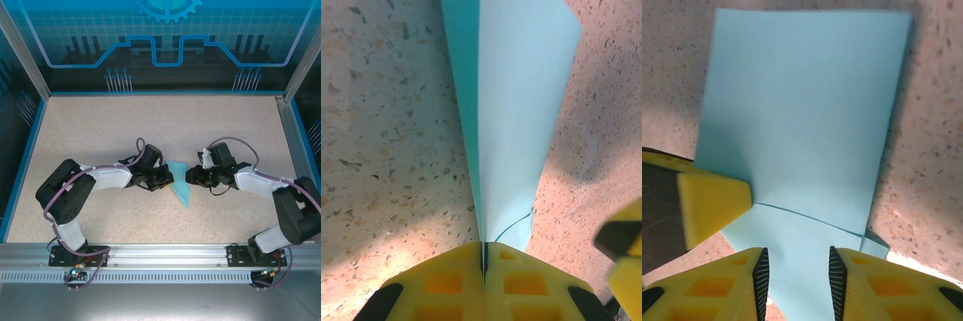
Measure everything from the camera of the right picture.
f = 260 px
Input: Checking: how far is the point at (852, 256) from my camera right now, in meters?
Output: 0.080 m
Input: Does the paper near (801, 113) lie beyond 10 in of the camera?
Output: no
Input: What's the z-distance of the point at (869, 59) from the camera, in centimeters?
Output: 11.8 cm
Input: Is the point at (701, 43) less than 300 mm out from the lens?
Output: yes
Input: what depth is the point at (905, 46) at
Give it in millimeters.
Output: 110 mm
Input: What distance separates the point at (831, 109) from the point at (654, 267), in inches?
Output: 4.3 in
